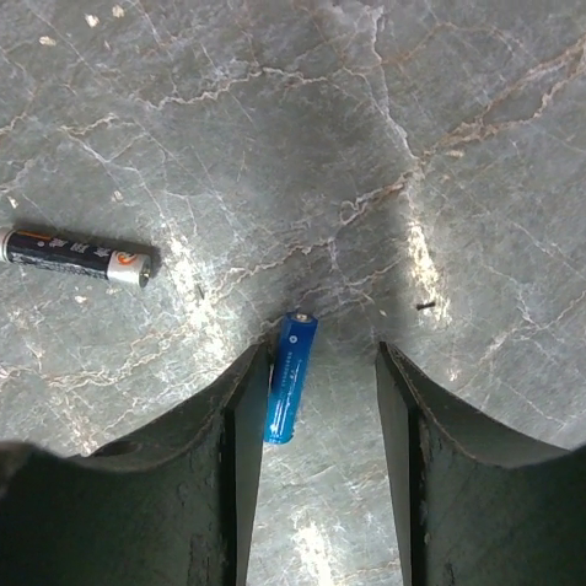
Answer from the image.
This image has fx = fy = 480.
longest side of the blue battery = 1.6 inches
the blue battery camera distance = 5.6 inches
